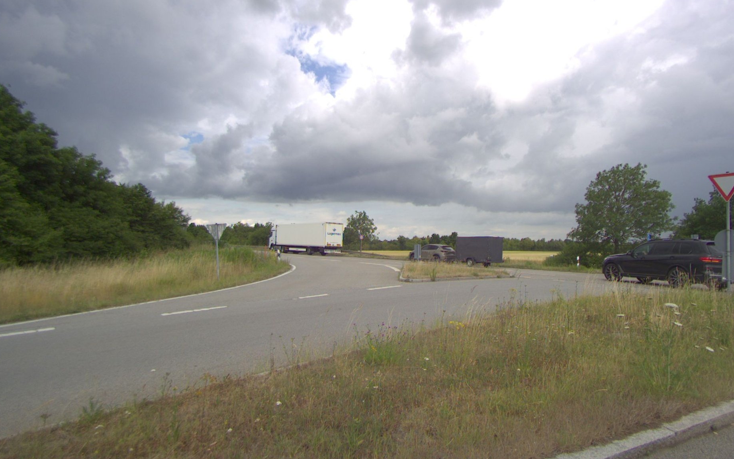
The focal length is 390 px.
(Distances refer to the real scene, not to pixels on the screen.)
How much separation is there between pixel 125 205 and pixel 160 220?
567 centimetres

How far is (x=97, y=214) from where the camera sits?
25154 millimetres

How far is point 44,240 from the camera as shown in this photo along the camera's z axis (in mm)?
19814

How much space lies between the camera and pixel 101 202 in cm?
2558

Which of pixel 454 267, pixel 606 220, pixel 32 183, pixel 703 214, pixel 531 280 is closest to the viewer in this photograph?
pixel 531 280

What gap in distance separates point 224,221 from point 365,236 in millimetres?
44606

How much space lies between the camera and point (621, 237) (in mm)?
32013

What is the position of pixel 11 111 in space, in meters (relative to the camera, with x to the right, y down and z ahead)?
(-19.67, -6.28, 22.15)

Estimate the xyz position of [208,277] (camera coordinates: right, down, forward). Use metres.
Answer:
(-5.83, 1.69, 14.54)

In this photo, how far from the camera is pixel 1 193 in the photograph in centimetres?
1918

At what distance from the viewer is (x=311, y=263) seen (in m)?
24.0

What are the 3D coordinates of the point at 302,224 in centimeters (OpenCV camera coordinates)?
(-843, -58, 5135)

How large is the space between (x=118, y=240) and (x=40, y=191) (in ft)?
15.4

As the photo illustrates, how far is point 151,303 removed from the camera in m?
9.31

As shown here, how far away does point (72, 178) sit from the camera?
25345 mm

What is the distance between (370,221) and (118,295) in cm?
4767

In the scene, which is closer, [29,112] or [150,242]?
[29,112]

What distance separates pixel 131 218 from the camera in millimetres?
33661

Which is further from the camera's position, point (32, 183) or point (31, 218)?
point (32, 183)

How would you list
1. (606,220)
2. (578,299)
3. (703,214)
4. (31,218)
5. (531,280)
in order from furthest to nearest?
(703,214) → (606,220) → (31,218) → (531,280) → (578,299)

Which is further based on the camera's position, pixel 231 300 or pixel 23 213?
pixel 23 213

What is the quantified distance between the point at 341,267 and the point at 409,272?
5618mm

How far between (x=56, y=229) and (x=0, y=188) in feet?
10.0
